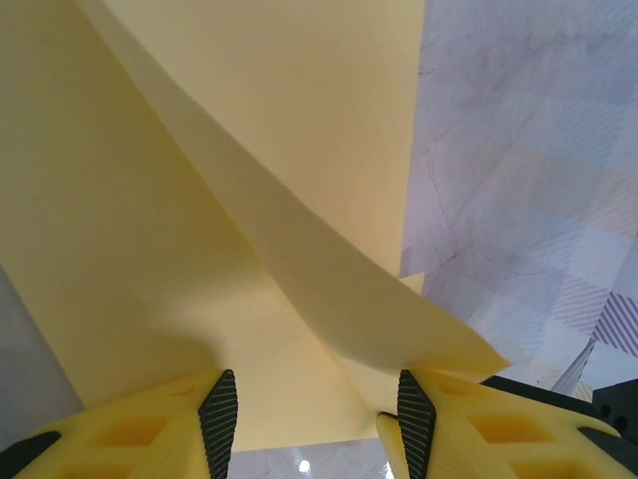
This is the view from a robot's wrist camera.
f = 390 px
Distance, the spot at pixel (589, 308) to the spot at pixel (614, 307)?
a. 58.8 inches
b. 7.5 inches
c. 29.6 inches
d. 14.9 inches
b. 7.5 inches

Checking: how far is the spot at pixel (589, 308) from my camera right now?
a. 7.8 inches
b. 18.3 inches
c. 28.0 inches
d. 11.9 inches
b. 18.3 inches

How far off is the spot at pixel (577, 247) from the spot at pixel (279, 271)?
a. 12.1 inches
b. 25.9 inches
a. 12.1 inches

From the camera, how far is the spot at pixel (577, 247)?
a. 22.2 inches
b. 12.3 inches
b. 12.3 inches

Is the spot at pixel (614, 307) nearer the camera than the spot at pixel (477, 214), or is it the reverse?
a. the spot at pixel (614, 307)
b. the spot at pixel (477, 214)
b. the spot at pixel (477, 214)

